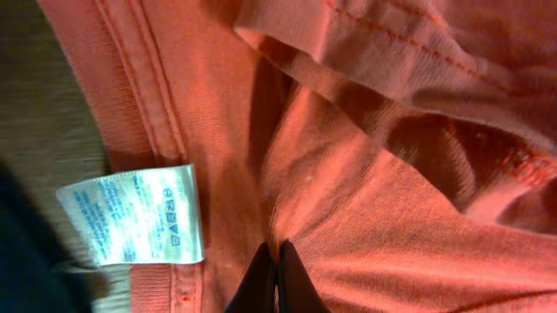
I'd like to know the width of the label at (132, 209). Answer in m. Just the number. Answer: 0.04
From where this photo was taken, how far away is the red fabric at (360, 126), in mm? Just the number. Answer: 87
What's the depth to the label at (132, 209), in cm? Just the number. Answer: 8
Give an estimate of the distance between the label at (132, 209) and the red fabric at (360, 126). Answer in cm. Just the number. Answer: 7
